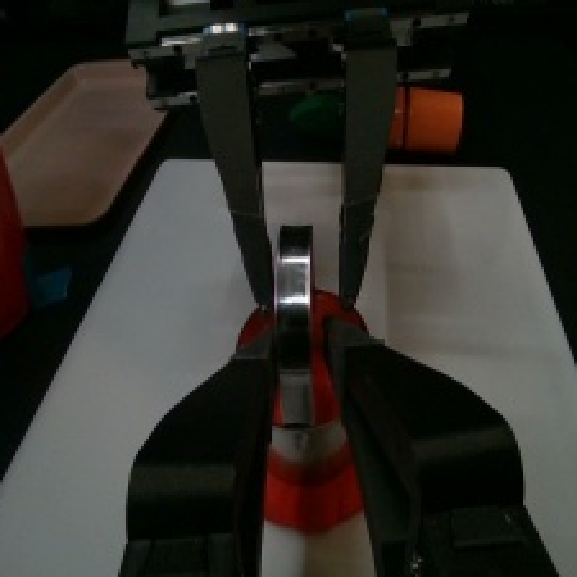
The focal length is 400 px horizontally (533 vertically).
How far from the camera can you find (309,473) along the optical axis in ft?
0.51

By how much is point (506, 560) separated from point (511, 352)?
0.510ft

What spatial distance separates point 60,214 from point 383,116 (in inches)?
9.70

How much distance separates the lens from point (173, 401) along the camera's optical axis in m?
0.20

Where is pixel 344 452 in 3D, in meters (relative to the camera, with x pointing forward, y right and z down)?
(0.157, 0.022, 0.048)

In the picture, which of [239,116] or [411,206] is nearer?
[239,116]

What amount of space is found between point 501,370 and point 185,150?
265mm

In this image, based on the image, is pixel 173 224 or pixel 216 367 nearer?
pixel 216 367

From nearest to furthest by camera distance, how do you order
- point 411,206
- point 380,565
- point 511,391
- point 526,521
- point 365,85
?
1. point 526,521
2. point 380,565
3. point 365,85
4. point 511,391
5. point 411,206

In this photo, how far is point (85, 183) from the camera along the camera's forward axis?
316mm

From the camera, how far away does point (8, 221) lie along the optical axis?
0.22 meters

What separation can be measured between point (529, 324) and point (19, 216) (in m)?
0.29

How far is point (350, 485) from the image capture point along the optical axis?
159mm

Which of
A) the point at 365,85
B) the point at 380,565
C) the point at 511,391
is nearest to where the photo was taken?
the point at 380,565

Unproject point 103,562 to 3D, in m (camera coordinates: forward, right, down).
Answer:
(0.163, -0.075, 0.083)

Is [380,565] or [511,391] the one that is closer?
[380,565]

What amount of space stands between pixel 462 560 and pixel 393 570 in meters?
0.04

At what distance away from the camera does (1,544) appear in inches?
6.71

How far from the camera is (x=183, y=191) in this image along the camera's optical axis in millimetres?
298

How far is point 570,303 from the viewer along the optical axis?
8.50 inches

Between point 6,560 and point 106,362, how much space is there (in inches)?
3.00

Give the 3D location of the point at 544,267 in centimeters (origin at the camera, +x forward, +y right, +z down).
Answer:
(23.1, 15.1, -0.9)

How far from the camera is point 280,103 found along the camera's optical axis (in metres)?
0.37
